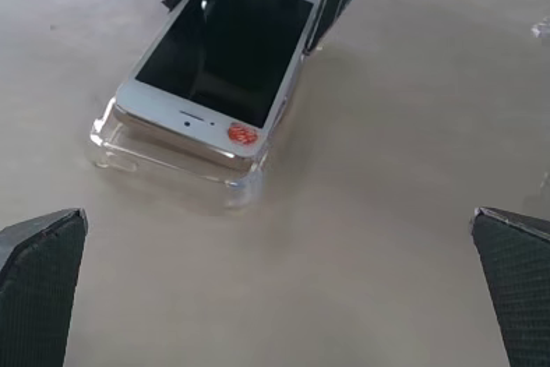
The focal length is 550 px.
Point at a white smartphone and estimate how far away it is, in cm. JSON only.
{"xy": [215, 78], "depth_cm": 20.4}
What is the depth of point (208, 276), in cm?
14.8
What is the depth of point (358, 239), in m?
0.164
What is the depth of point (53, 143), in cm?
17.2
